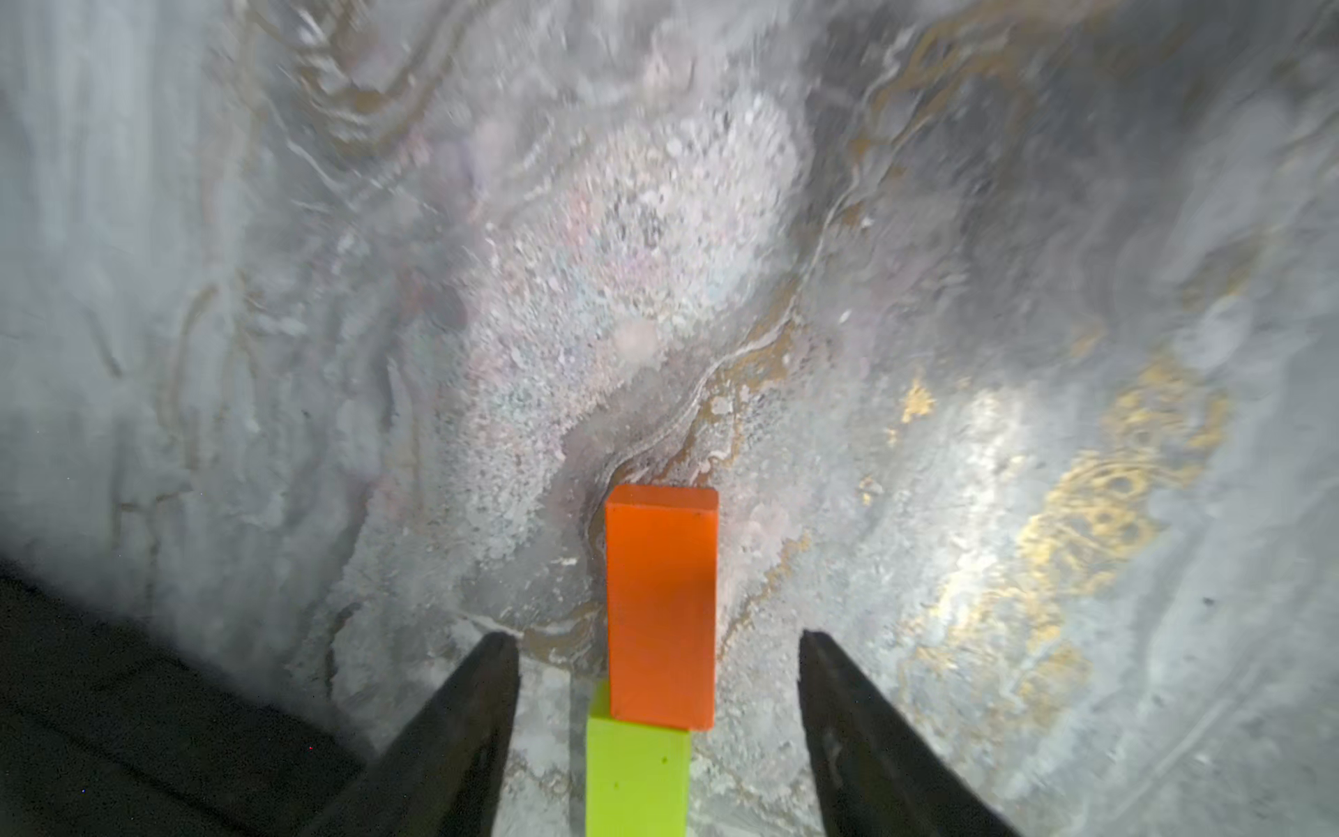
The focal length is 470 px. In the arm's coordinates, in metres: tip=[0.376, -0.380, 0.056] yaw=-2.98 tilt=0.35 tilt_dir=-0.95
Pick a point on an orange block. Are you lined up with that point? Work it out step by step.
Orange block: at (661, 605)
Going straight down, the gripper lands at: (677, 585)
Offset right in the picture ≈ -0.004 m
Offset up in the picture ≈ -0.005 m
Picture right, in the arm's axes = (cos(yaw), sin(yaw)) = (cos(-2.98), sin(-2.98)) = (-0.987, -0.161)
Picture up, in the arm's axes = (-sin(yaw), cos(yaw)) = (0.161, -0.987)
Move = offset right × picture right + offset up × picture up = -0.004 × (-0.987, -0.161) + (-0.005) × (0.161, -0.987) = (0.003, 0.006) m
Goal = tip + move = (0.376, -0.380) + (0.003, 0.006) = (0.379, -0.374) m
Length of the move = √(0.003² + 0.006²) = 0.007 m
Lined up (within 0.02 m)? 0.007 < 0.02, so yes
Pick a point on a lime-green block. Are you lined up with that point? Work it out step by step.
Lime-green block: at (636, 775)
Going straight down, the gripper lands at: (677, 585)
Offset right in the picture ≈ -0.011 m
Offset up in the picture ≈ -0.058 m
Picture right, in the arm's axes = (cos(yaw), sin(yaw)) = (cos(-2.98), sin(-2.98)) = (-0.987, -0.161)
Picture up, in the arm's axes = (-sin(yaw), cos(yaw)) = (0.161, -0.987)
Move = offset right × picture right + offset up × picture up = -0.011 × (-0.987, -0.161) + (-0.058) × (0.161, -0.987) = (0.002, 0.059) m
Goal = tip + move = (0.376, -0.380) + (0.002, 0.059) = (0.378, -0.321) m
Length of the move = √(0.002² + 0.059²) = 0.059 m
Lined up (within 0.02 m)? 0.059 ≥ 0.02, so no
